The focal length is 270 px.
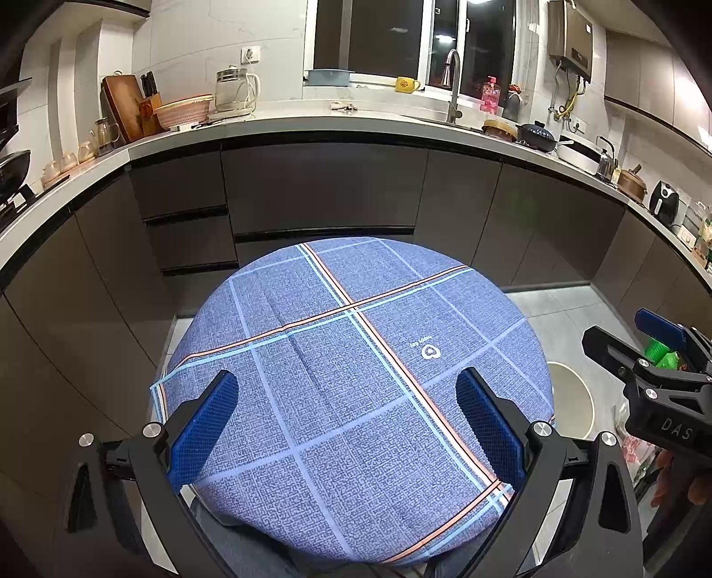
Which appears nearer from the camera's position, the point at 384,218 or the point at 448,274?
the point at 448,274

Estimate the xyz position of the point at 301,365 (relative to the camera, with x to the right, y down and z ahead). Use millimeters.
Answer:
(-60, 83, 331)

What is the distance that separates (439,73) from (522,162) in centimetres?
78.7

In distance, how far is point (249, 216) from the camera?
33.49 inches

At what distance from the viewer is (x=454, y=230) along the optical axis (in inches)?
40.43

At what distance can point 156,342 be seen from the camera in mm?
854

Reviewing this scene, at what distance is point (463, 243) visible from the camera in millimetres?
1079

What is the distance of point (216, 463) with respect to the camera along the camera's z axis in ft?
0.732

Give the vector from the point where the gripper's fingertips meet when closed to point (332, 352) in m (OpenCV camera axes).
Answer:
(-0.021, 0.035, 0.220)

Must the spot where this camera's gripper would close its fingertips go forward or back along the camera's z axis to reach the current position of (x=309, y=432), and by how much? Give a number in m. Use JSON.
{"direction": "forward", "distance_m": 0.136}

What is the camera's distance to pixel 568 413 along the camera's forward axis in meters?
0.430

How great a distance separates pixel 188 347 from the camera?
33.1 centimetres

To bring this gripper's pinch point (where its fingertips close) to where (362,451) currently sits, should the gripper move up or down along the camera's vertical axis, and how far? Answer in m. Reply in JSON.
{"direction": "down", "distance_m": 0.125}

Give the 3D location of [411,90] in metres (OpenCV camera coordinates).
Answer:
(0.328, -1.093, 1.096)

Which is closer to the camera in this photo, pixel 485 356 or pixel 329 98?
pixel 485 356

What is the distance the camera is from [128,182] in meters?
0.632

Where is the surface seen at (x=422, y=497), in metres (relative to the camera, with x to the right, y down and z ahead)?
(0.072, 0.198, 0.212)

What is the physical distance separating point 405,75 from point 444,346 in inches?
58.79

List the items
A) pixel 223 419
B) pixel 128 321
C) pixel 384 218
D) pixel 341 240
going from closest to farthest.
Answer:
pixel 223 419
pixel 341 240
pixel 128 321
pixel 384 218

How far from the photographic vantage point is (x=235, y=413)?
0.272m

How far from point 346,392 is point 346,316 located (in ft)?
0.415

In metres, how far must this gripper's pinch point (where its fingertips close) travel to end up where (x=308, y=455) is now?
0.177

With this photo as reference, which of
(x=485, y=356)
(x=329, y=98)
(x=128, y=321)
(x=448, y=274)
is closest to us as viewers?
(x=485, y=356)

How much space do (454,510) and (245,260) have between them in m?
0.980

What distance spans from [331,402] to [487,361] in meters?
0.225

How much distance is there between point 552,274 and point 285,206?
1539 millimetres

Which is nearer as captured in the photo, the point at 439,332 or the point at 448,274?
the point at 439,332
